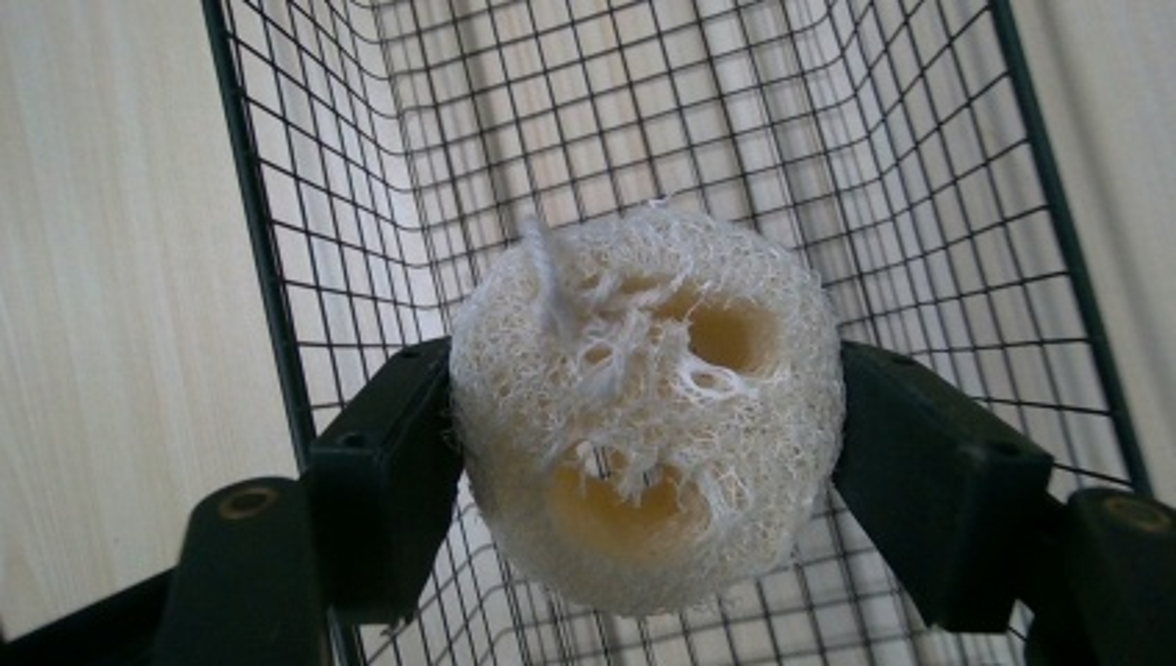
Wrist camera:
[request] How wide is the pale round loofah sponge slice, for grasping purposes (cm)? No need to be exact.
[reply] 5
